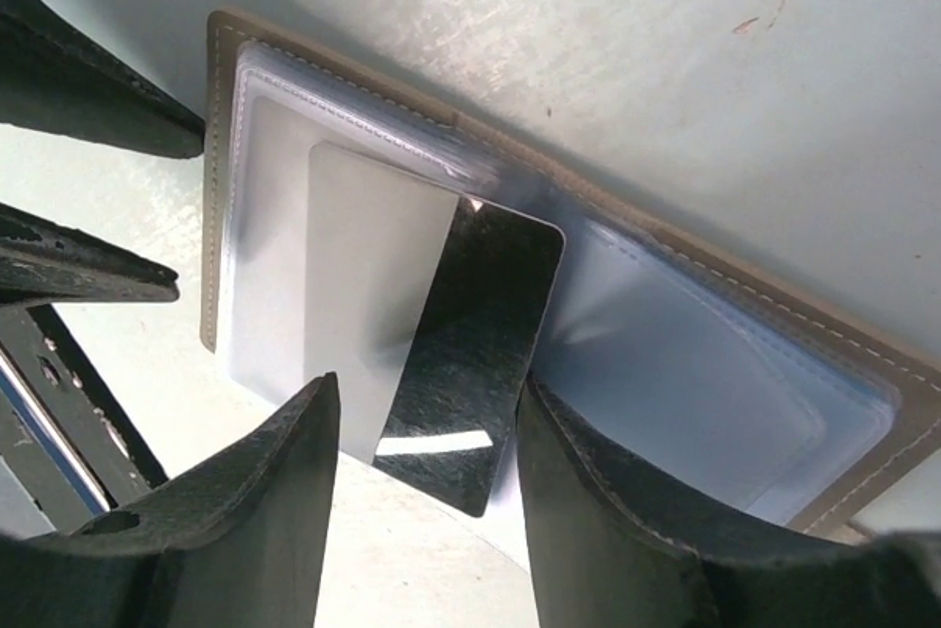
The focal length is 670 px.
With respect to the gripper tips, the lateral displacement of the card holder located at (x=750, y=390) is 0.060 metres to the right.
